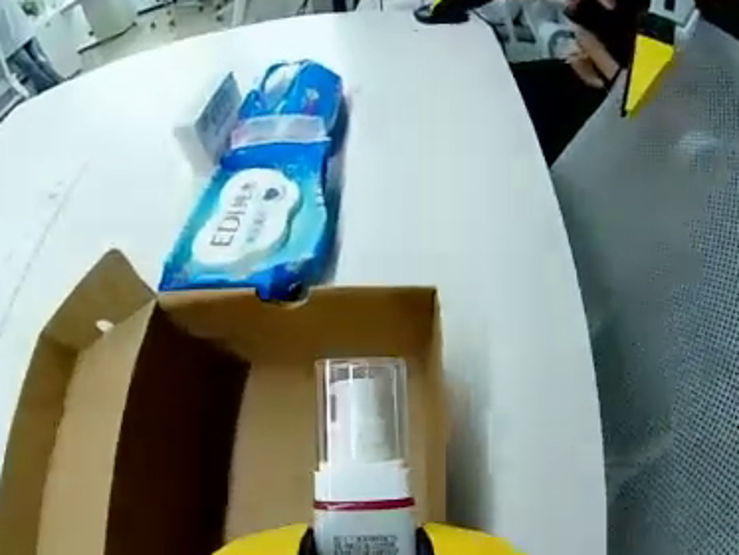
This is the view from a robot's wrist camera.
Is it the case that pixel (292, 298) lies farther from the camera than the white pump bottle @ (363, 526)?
yes

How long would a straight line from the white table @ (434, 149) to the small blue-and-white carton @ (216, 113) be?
0.232 m

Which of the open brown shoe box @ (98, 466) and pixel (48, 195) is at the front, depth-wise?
the open brown shoe box @ (98, 466)

